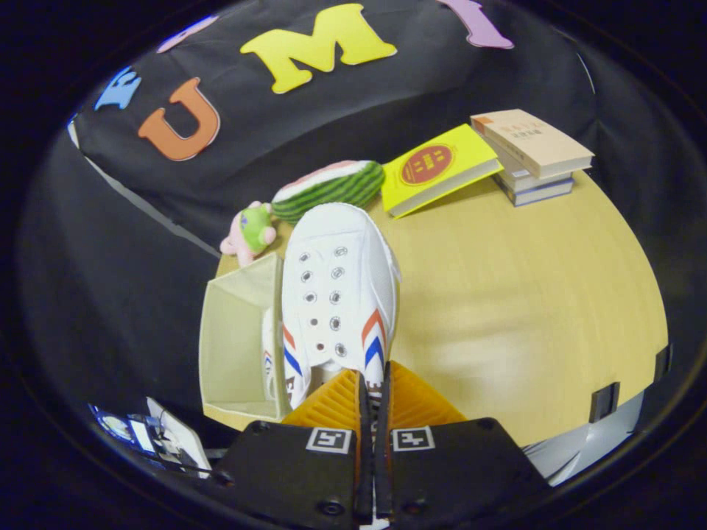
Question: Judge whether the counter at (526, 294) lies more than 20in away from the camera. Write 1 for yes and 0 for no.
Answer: 0

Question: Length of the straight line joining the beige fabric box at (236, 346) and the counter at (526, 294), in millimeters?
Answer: 563mm

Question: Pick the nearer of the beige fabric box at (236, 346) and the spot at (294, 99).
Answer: the beige fabric box at (236, 346)

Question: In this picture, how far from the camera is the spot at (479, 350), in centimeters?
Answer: 30.4cm

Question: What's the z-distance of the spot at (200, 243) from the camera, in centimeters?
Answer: 98.3cm

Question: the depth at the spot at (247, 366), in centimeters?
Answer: 42.1cm

